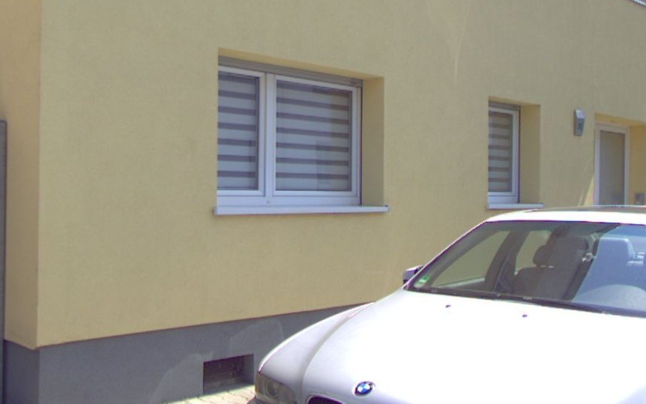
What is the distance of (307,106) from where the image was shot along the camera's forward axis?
6.63 m

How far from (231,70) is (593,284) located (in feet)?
9.85

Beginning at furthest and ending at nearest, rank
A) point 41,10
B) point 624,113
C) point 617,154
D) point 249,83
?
point 617,154 → point 624,113 → point 249,83 → point 41,10

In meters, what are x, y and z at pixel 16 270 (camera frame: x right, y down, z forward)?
(-1.95, 0.42, 4.51)

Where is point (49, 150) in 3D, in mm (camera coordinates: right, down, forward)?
(-1666, -303, 4340)

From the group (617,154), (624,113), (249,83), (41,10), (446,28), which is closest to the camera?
(41,10)

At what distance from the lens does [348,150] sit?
7.14 metres

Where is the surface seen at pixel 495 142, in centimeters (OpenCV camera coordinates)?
(206, -70, 943)

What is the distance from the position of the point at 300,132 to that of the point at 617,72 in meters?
5.91

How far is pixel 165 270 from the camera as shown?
502cm

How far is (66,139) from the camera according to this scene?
4419 mm

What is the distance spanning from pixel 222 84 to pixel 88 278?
2001 mm

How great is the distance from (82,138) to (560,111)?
6593mm

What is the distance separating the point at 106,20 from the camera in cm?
464

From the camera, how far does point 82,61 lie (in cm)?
451

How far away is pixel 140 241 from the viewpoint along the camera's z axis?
15.9 ft

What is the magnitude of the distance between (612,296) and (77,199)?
3826mm

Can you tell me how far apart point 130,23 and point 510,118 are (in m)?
5.82

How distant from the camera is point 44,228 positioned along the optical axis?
4.32 m

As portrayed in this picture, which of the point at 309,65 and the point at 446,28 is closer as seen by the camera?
the point at 309,65

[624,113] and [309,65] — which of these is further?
[624,113]

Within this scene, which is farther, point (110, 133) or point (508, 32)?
point (508, 32)

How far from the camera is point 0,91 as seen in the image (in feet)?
15.4
